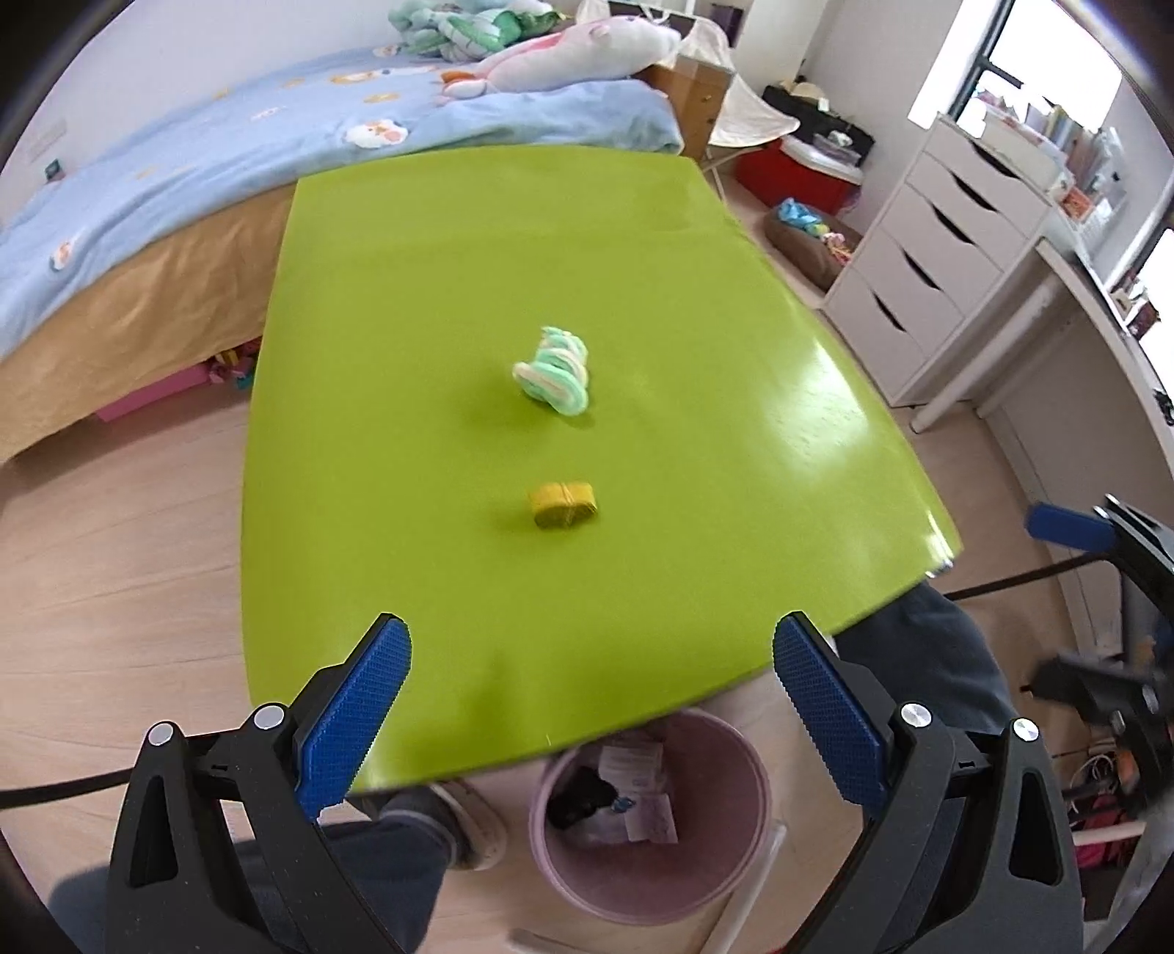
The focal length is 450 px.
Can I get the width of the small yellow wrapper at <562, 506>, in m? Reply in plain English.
I'd say 0.029m.
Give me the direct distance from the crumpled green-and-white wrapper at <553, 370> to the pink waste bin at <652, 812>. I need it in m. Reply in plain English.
Around 0.493m, point to point.
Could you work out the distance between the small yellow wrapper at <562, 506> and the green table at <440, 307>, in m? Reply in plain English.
They're about 0.168m apart.
